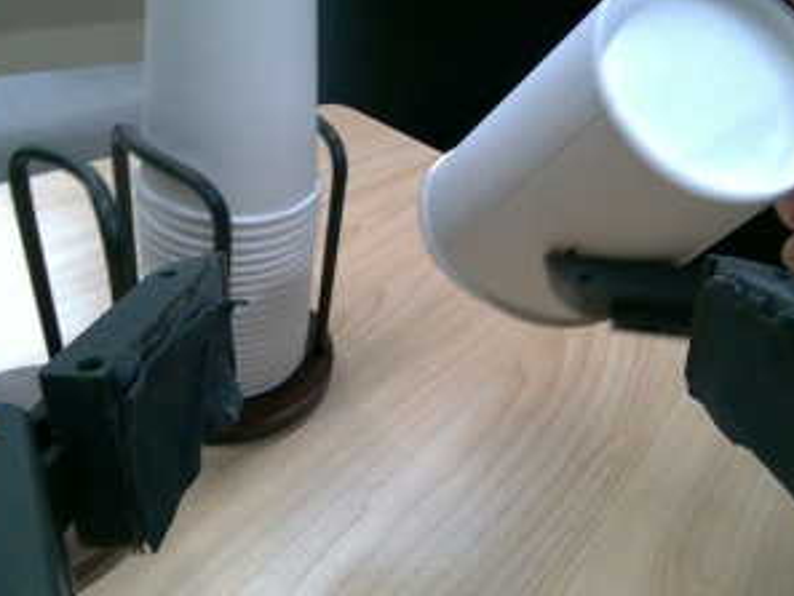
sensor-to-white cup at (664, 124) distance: 12.3 centimetres
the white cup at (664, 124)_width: 5.7 centimetres
